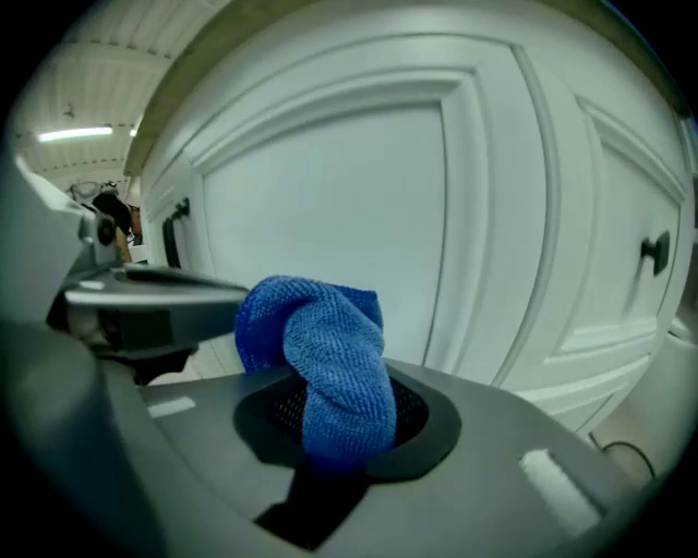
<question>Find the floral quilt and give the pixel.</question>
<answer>No floral quilt in this image</answer>
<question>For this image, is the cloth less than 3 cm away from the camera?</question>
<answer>No</answer>
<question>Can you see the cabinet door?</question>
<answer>Yes</answer>
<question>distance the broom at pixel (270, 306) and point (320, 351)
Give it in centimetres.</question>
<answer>Not in frame</answer>
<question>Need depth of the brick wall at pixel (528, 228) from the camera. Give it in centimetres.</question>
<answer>Can't see any brick wall</answer>
